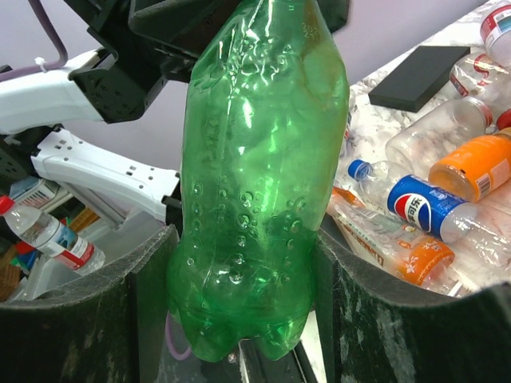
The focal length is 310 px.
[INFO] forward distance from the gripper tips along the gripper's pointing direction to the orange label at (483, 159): 6.9 inches
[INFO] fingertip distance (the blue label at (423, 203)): 11.1 inches
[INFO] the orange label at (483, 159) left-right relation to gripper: right
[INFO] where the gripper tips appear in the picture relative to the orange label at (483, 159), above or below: below
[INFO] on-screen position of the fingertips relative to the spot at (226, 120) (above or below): below
